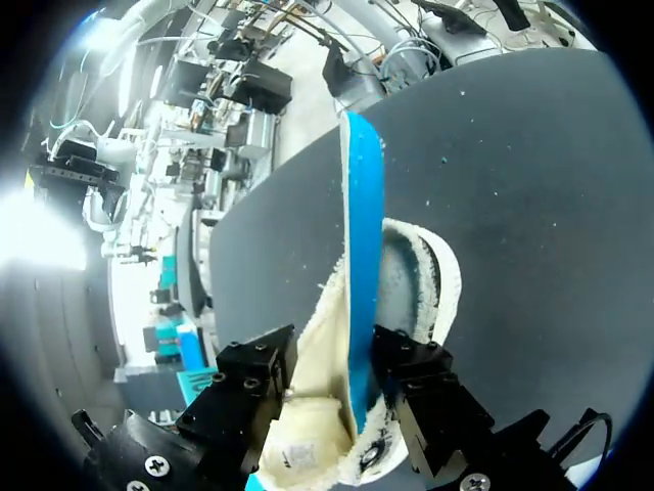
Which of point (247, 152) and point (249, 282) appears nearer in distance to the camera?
point (249, 282)

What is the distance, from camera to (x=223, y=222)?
48.8 centimetres

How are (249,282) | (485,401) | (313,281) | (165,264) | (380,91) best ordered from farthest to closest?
(165,264) > (380,91) > (249,282) > (313,281) > (485,401)

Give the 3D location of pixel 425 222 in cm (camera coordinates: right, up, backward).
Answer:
(6.8, 2.1, -14.7)

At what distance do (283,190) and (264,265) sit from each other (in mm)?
115

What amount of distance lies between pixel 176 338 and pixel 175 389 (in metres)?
0.471

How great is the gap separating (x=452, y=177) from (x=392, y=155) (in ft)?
0.184

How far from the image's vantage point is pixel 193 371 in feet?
1.445

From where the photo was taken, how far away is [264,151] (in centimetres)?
170.8

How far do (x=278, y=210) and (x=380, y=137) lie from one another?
17.3 cm

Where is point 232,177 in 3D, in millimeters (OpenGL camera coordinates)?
(-1061, 782, -2017)

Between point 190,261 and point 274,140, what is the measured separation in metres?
1.323

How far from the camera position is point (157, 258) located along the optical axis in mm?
2059

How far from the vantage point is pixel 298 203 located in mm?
256

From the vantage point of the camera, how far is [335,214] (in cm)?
21.1

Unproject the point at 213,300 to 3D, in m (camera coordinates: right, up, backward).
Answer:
(-0.358, -0.145, -0.563)

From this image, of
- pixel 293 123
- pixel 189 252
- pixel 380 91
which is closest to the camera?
pixel 380 91

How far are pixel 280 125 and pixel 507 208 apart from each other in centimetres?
211.2

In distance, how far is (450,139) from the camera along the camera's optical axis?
129 millimetres

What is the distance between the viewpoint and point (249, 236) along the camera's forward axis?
1.178ft

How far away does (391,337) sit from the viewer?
0.095 metres

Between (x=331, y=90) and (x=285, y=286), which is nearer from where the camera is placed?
(x=285, y=286)

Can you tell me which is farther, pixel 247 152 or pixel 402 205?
pixel 247 152
